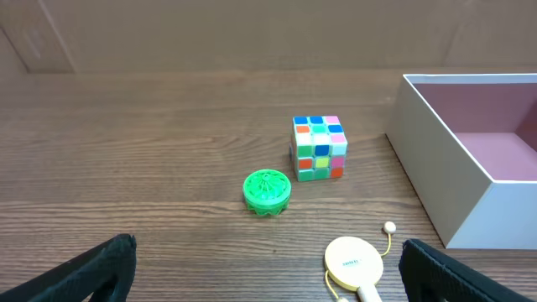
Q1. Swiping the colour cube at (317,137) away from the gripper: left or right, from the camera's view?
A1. Right.

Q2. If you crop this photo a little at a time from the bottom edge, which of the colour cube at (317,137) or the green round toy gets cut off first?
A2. The green round toy.

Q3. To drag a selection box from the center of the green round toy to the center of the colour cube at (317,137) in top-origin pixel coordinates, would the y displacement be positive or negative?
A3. Negative.

